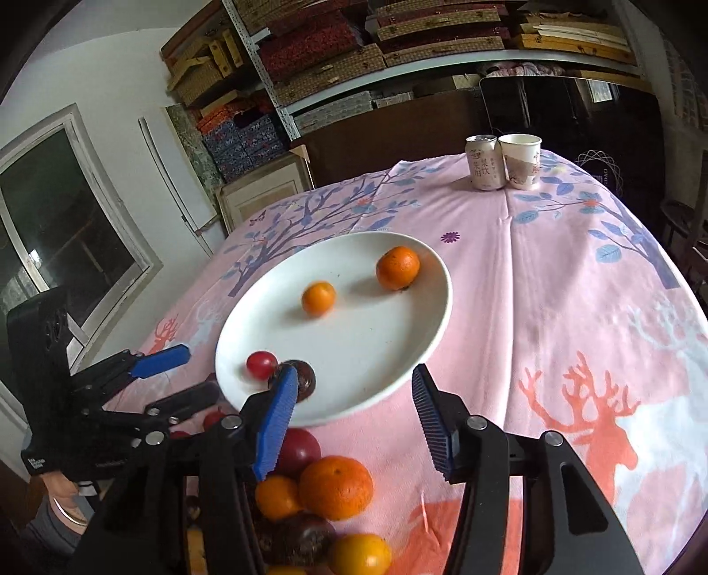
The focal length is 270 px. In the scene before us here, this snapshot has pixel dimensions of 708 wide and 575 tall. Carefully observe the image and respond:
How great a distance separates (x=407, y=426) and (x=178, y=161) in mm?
1727

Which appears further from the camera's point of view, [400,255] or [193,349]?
[193,349]

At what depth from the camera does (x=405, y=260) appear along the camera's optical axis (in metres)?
0.26

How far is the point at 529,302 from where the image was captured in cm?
21.4

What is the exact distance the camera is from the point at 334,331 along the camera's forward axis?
0.28m

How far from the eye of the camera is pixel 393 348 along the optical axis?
0.767ft

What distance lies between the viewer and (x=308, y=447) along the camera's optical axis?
0.17m

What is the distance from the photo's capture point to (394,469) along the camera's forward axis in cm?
16.2

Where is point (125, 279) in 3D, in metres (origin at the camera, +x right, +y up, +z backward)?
(-1.210, 0.118, -1.045)

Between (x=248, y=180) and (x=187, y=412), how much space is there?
4.921 feet

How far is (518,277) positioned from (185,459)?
291 millimetres

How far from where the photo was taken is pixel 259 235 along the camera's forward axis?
1.980 ft

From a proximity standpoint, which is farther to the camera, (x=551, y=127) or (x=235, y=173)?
(x=235, y=173)

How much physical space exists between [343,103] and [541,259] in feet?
3.97

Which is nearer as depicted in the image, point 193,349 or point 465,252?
point 465,252

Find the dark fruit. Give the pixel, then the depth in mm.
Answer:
(305,376), 218 mm

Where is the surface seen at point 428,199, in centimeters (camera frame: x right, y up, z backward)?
(12.6, 17.8, -43.9)

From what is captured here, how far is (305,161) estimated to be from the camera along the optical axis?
3.872 ft

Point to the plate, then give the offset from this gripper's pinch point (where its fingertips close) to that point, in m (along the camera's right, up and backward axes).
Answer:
(376,345), offset (0.018, -0.003, -0.115)

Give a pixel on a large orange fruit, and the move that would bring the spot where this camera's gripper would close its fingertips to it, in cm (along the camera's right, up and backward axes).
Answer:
[335,487], offset (-1.3, -7.2, -0.3)
